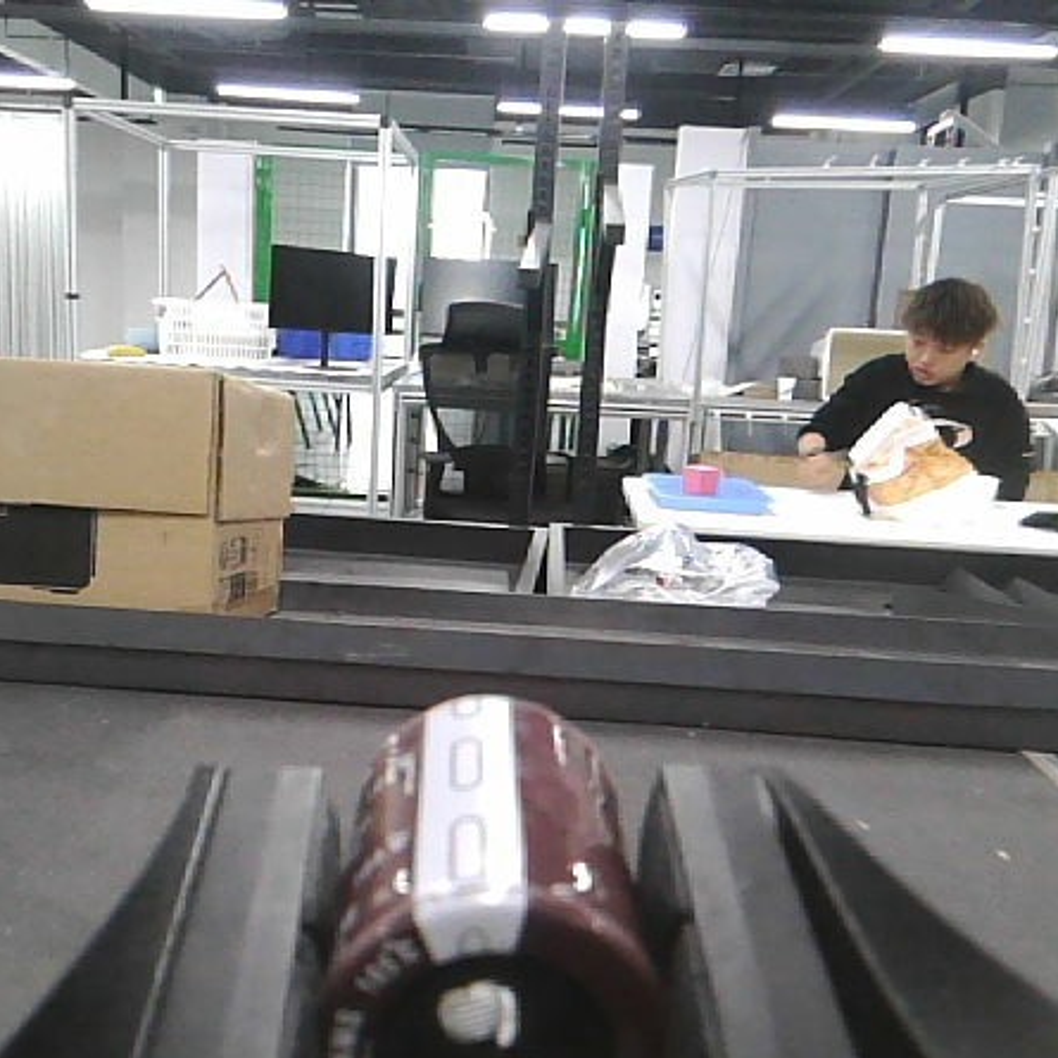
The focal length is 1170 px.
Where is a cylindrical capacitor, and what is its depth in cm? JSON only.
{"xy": [493, 985], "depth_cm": 9.1}
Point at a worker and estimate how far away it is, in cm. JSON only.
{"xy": [935, 374], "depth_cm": 239.5}
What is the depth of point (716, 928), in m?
0.087
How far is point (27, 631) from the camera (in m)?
1.030
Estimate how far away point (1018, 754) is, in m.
0.977
